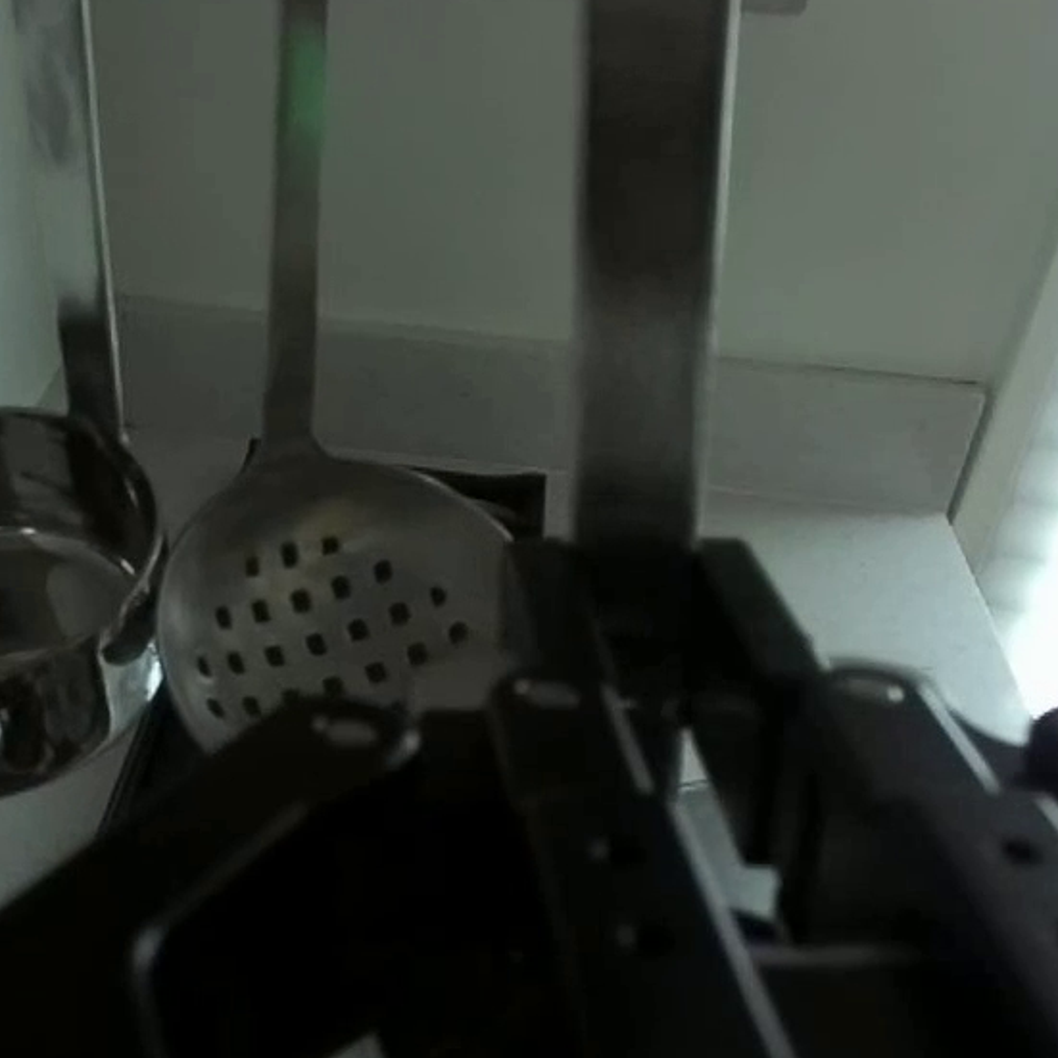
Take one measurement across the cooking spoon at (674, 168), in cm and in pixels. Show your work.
True size ≈ 1.4 cm
Opposite edges: (579, 167), (727, 170)
Size in the image = √((727 − 579)² + (170 − 167)²) = 148 px
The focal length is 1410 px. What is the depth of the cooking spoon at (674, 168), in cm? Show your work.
Depth = focal length × true size ÷ size in the image = 1410 × 1.4 ÷ 148 = 13.3 cm
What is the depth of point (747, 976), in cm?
8.4
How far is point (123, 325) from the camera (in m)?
1.043
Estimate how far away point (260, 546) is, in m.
0.266
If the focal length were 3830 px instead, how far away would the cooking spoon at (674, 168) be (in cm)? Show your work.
Depth = focal length × true size ÷ size in the image = 3830 × 1.4 ÷ 148 = 36.2 cm
